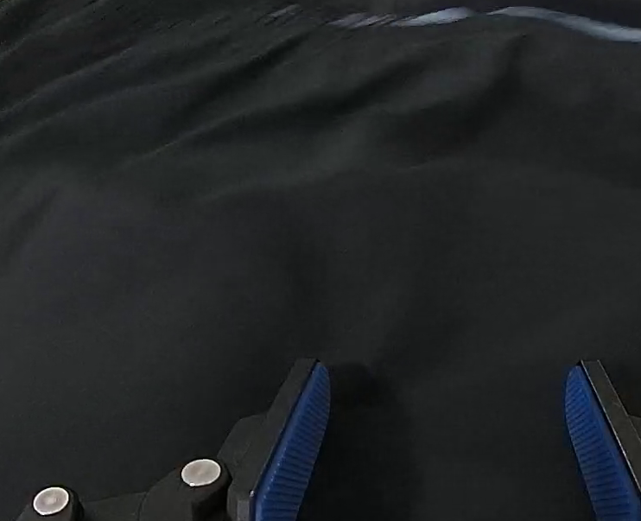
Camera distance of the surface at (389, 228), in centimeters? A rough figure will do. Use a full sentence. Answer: From the lens, the surface at (389, 228) is about 15 cm away.
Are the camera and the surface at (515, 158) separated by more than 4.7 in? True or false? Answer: True.
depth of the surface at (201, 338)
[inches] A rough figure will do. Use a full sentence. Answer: Measured from the camera, the surface at (201, 338) is 5 in away.
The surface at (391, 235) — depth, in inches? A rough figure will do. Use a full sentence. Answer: Looking through the camera, the surface at (391, 235) is about 6 in away.
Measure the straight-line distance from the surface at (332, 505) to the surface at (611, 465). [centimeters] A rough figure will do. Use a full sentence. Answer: Going straight from the surface at (332, 505) to the surface at (611, 465) covers 6 cm.
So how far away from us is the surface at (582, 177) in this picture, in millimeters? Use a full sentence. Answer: From the viewpoint of this photo, the surface at (582, 177) is 158 mm away.
